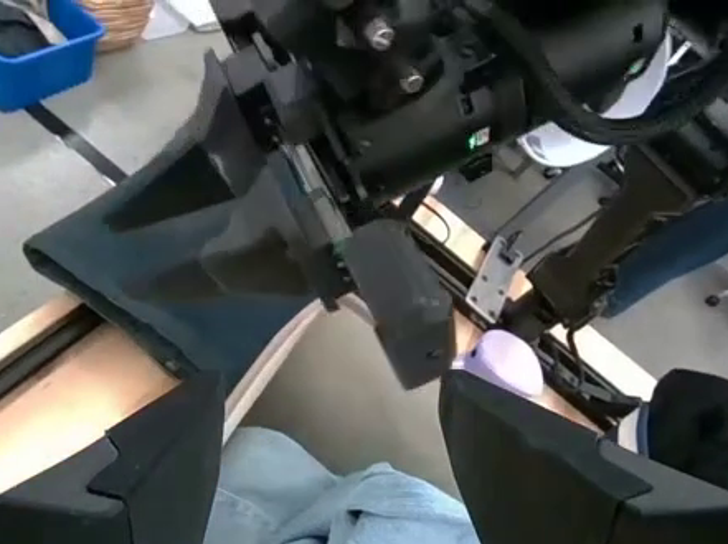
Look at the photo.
Q1. Would the pale blue-grey garment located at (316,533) remain out ahead of the end effector after it moves 20 cm forward? (yes/no)
A1. No.

